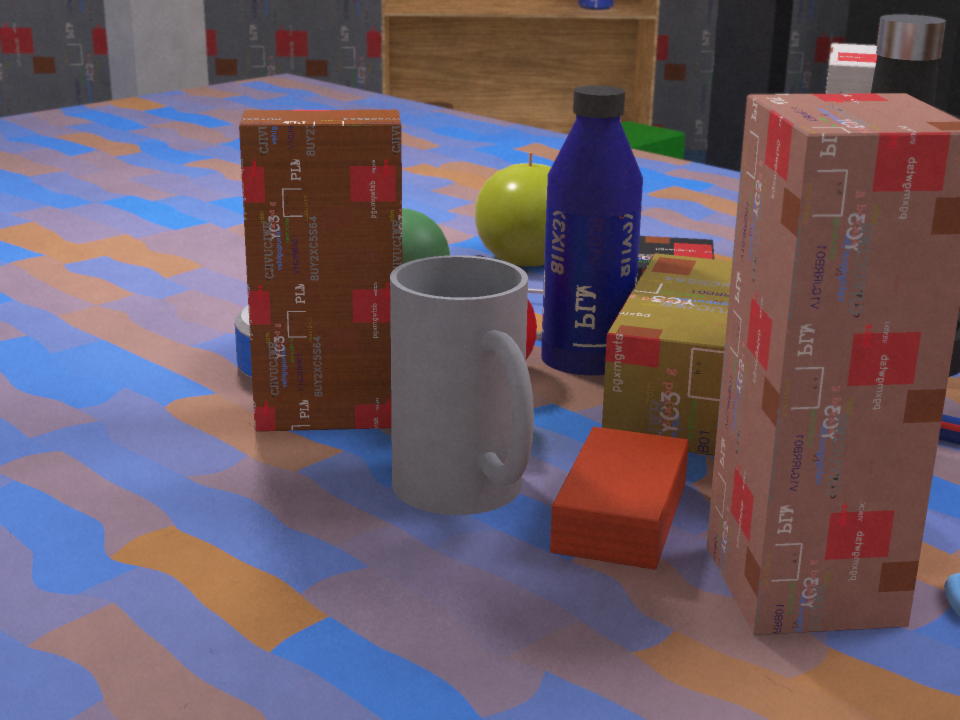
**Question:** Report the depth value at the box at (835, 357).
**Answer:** 20.7in

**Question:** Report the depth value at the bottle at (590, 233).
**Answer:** 31.3in

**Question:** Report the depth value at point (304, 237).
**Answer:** 27.9in

